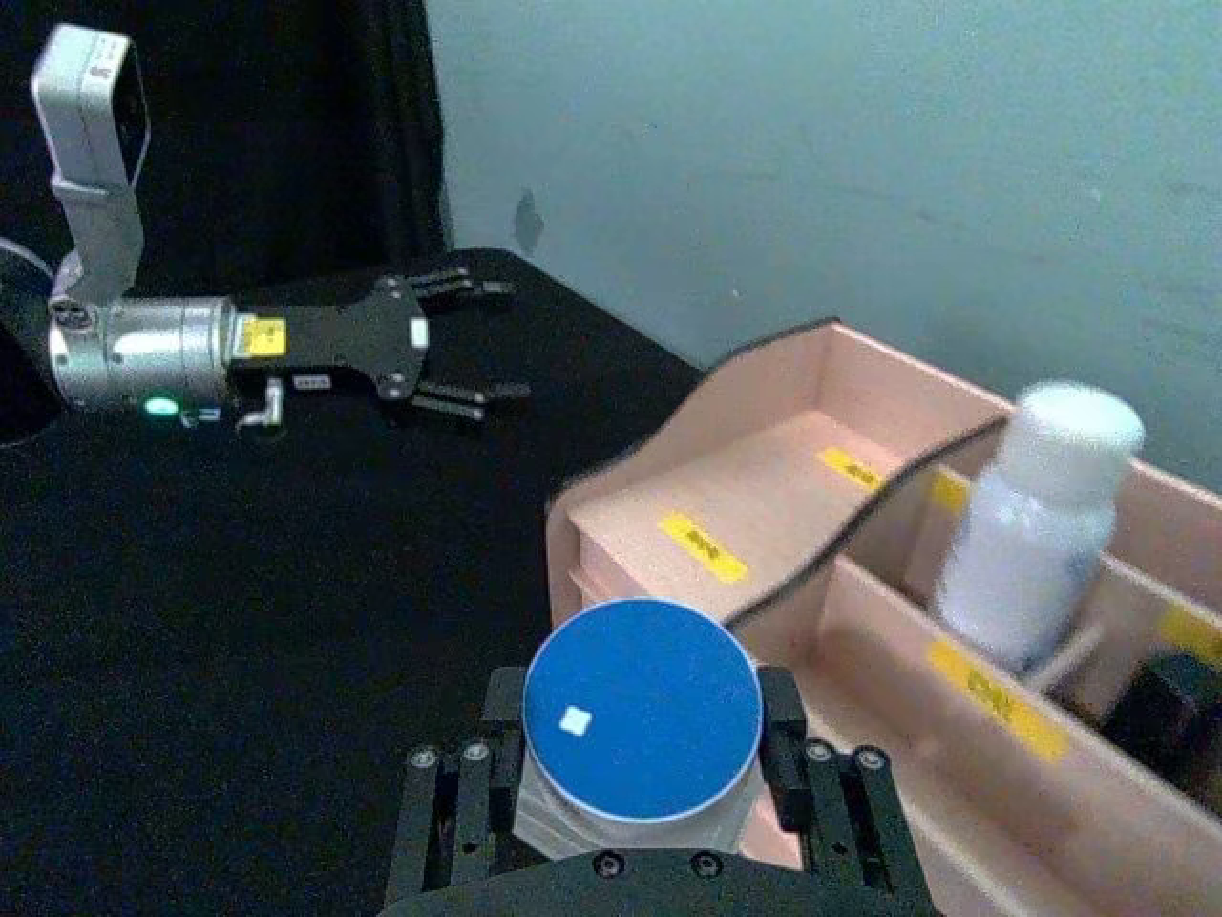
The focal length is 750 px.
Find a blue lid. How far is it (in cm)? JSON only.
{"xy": [640, 713], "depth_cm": 14.6}
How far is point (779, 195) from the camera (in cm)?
52.4
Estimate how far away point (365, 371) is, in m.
0.38
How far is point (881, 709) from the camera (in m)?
0.30
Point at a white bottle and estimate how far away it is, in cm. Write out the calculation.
Position in the image: (1032, 526)
Opposite edges: (979, 647), (1097, 388)
Span in pixels = √((1097 - 979)² + (647 - 388)²) = 285 px
True span ≈ 9.6 cm
Distance = focal length × true span / span in pixels = 750 × 9.6 / 285 = 25.3 cm
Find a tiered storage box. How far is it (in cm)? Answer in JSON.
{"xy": [783, 409], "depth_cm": 42.1}
